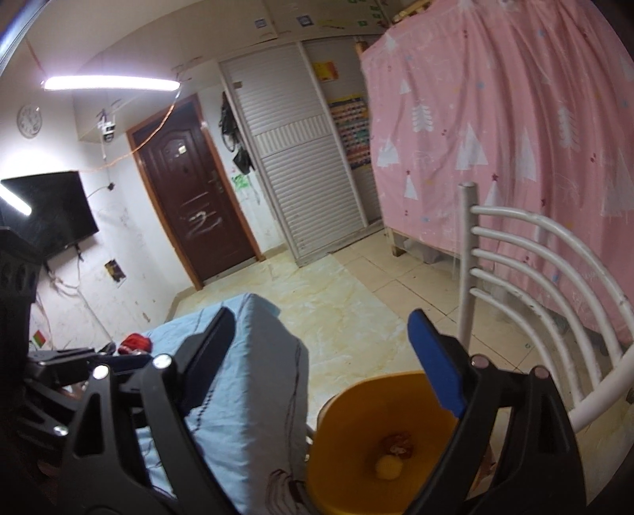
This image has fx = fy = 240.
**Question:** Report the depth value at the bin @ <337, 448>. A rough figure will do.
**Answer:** About 282mm

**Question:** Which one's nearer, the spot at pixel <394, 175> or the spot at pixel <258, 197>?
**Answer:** The spot at pixel <394, 175>

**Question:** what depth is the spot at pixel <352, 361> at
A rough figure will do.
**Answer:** About 1111mm

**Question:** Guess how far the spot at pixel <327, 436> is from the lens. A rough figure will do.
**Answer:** About 273mm

